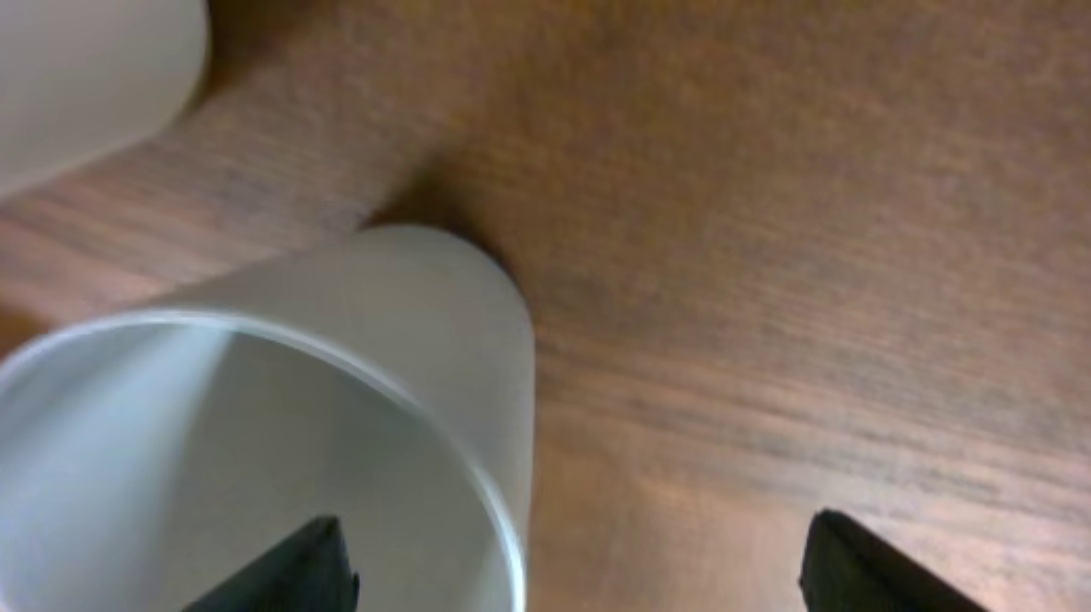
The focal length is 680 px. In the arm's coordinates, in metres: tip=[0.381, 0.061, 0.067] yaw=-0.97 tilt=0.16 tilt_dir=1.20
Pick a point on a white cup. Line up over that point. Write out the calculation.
White cup: at (228, 454)
Where the gripper would land: (610, 352)
Gap right in the image ≈ -0.076 m
Gap up in the image ≈ -0.011 m
Image right, in the arm's axes = (cos(yaw), sin(yaw)) = (cos(-0.97), sin(-0.97)) = (0.565, -0.825)
Image up, in the arm's axes = (-sin(yaw), cos(yaw)) = (0.825, 0.565)
Move = gap right · image right + gap up · image up = -0.076 · (0.565, -0.825) + (-0.011) · (0.825, 0.565) = (-0.052, 0.056) m
Goal = tip + move = (0.381, 0.061) + (-0.052, 0.056) = (0.329, 0.117) m
Distance to move = √((-0.052)² + 0.056²) = 0.076 m
Lined up already (within 0.02 m)? 0.076 ≥ 0.02, so no
